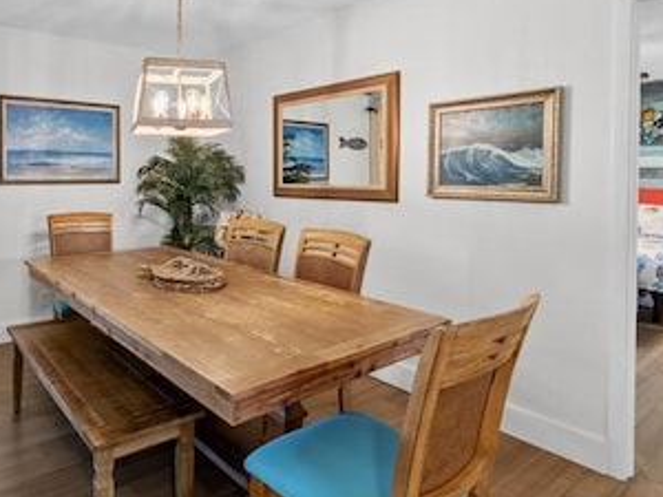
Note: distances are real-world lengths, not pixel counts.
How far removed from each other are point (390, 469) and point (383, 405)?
1.58 meters

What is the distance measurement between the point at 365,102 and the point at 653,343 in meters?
2.98

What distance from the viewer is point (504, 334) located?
4.41 feet

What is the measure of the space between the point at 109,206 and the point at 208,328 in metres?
2.88

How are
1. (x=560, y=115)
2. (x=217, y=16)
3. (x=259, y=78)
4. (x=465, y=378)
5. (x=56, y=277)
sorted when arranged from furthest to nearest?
1. (x=259, y=78)
2. (x=217, y=16)
3. (x=560, y=115)
4. (x=56, y=277)
5. (x=465, y=378)

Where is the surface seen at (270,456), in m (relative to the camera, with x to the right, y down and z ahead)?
(-0.22, 0.62, 1.57)

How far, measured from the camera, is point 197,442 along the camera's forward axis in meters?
2.33

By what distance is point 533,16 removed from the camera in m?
2.67

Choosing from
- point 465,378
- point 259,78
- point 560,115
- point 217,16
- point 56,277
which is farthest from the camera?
point 259,78

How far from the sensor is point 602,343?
2672 mm

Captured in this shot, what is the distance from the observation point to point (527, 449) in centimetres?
287

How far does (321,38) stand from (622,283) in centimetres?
240

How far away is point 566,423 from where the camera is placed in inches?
111

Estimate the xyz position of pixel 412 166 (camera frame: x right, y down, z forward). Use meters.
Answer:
(0.43, -0.54, 3.22)

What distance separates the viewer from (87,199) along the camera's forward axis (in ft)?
12.6

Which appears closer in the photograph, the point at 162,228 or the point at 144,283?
the point at 144,283

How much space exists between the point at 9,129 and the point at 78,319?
5.91ft

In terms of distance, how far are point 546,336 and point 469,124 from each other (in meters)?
1.16

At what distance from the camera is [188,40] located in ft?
12.8

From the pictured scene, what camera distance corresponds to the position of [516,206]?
9.38 feet

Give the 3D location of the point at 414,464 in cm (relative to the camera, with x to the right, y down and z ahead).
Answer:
(15, 47, 125)

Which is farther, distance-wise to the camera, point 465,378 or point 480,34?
point 480,34

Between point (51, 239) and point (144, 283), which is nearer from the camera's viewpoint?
point (144, 283)
